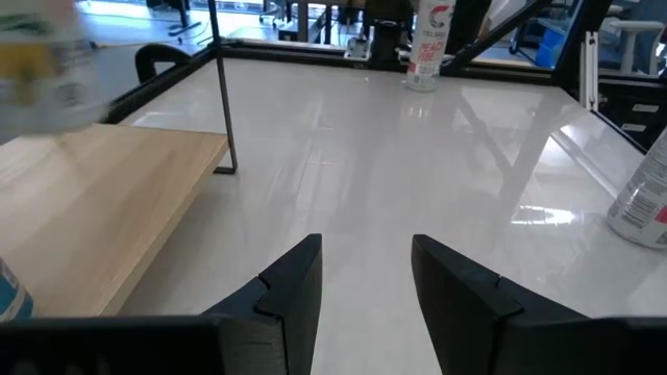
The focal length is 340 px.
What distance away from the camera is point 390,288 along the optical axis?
26.7 cm

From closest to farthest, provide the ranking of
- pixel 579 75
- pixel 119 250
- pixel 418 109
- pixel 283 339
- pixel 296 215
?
pixel 283 339 < pixel 119 250 < pixel 296 215 < pixel 418 109 < pixel 579 75

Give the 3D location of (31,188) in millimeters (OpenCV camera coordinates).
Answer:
(-233, -2, 256)

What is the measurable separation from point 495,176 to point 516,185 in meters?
0.03

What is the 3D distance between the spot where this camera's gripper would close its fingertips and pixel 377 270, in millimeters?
179

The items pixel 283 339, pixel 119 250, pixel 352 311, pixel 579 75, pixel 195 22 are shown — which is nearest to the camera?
pixel 283 339

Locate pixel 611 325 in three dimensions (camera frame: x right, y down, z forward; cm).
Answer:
(3.1, 1.5, 3.8)

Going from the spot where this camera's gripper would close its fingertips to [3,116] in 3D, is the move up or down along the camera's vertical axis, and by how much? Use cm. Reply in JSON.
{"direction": "up", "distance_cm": 5.8}

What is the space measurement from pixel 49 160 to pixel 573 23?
0.87 meters

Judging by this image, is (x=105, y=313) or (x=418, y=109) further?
(x=418, y=109)

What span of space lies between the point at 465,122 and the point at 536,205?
0.21 metres

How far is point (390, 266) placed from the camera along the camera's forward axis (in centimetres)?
28.5

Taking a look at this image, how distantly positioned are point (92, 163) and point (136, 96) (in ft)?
0.81

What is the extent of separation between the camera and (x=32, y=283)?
0.19m

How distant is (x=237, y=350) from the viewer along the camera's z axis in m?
0.04

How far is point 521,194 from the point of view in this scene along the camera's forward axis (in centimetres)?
38.4

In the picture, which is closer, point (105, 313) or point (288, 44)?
point (105, 313)

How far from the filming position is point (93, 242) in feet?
0.71

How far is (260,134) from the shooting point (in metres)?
0.46

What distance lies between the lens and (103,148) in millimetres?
308

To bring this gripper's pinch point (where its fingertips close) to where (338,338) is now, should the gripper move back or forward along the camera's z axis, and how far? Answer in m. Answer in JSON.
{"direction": "forward", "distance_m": 0.119}

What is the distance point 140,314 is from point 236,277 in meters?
0.07

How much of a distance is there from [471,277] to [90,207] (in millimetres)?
267

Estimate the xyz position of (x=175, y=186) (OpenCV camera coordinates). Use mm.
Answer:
(-129, -3, 270)

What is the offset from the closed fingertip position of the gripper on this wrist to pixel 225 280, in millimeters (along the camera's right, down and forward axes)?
(-96, 51, 151)

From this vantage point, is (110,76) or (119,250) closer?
(119,250)

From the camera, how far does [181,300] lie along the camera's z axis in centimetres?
24.4
